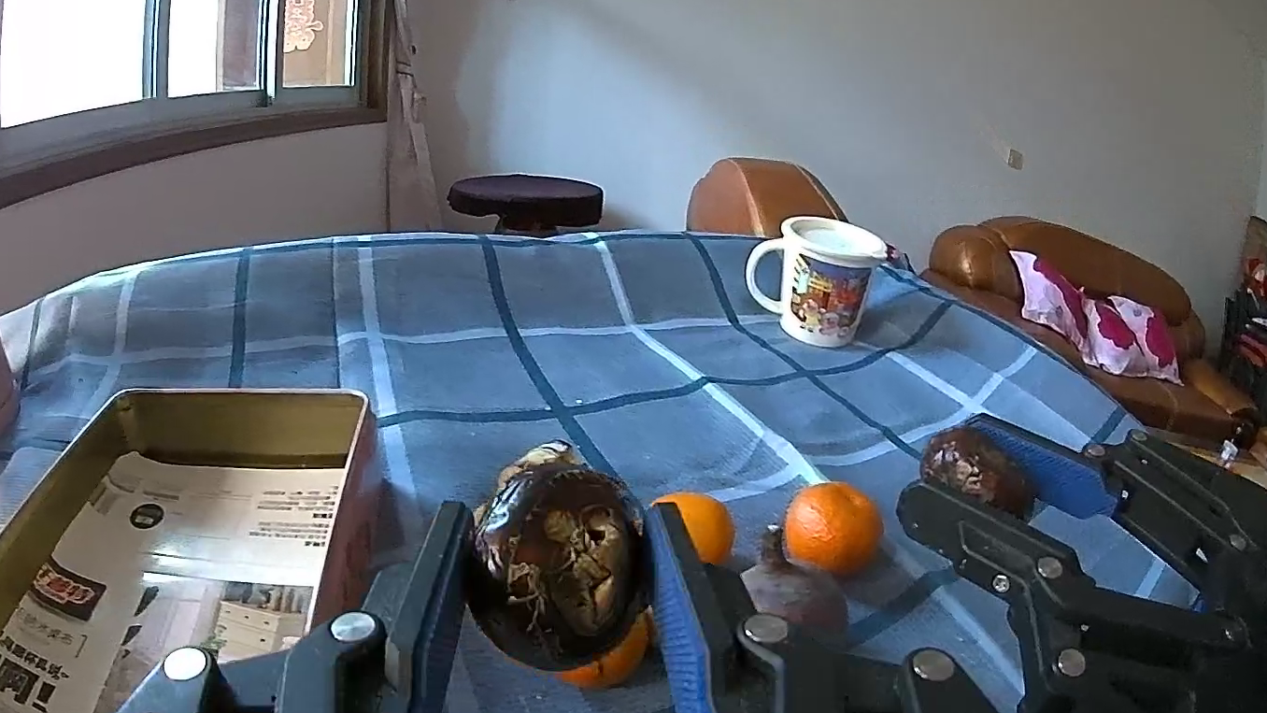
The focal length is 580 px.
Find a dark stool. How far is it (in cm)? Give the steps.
Location: (524, 204)
Endpoints: (447, 197), (602, 211)
Size in pixels = sqrt((602 - 447)^2 + (211 - 197)^2) = 156 px
Actual size: about 59.5 cm
Depth = focal length * actual size / size in pixels = 580 * 59.5 / 156 = 221.2 cm
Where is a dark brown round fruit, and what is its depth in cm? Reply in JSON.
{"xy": [555, 563], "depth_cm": 10.0}
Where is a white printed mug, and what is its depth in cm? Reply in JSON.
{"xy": [830, 259], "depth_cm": 43.0}
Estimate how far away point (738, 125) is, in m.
2.272
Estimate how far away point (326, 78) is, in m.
2.006
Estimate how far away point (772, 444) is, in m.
0.315
